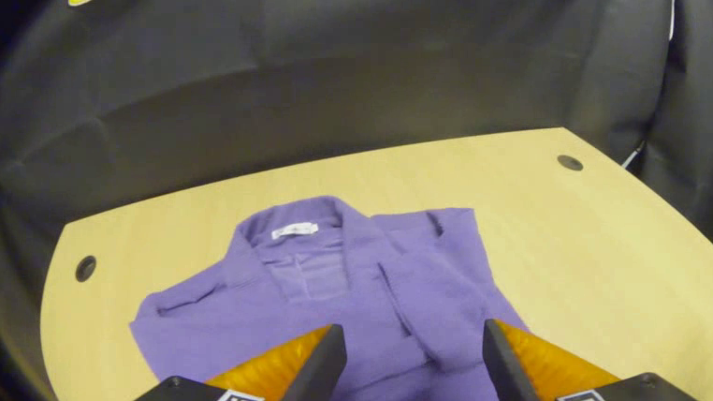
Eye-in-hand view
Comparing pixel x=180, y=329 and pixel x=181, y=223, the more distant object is pixel x=181, y=223.
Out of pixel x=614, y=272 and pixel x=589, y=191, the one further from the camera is pixel x=589, y=191.
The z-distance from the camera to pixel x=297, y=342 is 5 in.
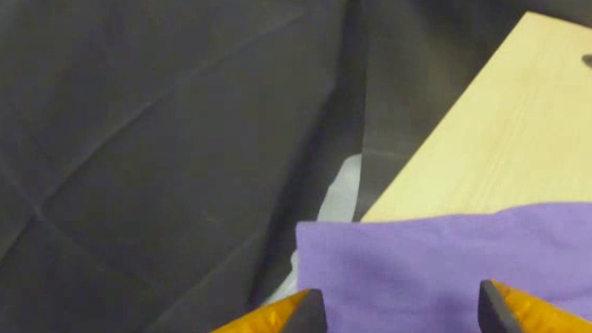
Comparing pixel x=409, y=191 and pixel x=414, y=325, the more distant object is pixel x=409, y=191.
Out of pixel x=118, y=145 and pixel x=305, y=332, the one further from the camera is pixel x=118, y=145.
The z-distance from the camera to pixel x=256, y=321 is 5 in.
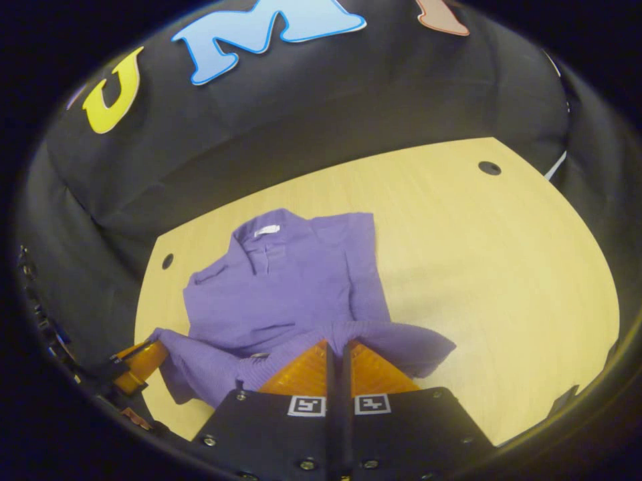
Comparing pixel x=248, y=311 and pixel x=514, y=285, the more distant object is pixel x=248, y=311.
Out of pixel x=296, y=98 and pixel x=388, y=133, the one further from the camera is pixel x=388, y=133.
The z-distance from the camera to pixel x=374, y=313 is 10 in.
